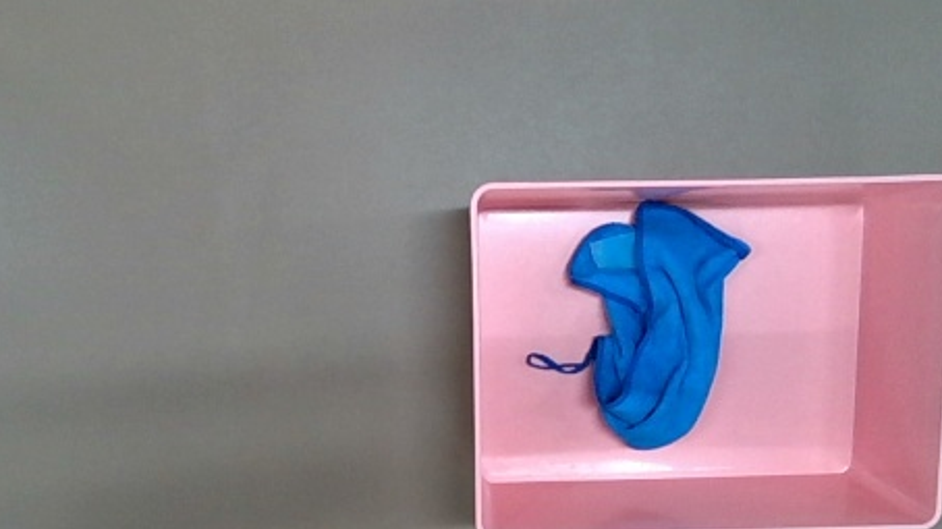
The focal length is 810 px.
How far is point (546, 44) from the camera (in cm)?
60.0
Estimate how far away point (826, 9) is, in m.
0.60
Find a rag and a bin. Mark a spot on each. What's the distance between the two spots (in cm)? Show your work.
Rag: at (656, 335), depth: about 61.0 cm
Bin: at (714, 509), depth: about 60.1 cm
Difference in the image plane: about 13.8 cm
Depth difference = 61.0 - 60.1 = 0.9 cm
Total distance = sqrt(difference in the image plane^2 + depth difference^2) = sqrt(13.8^2 + 0.9^2) = 13.8 cm
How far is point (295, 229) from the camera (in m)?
0.62
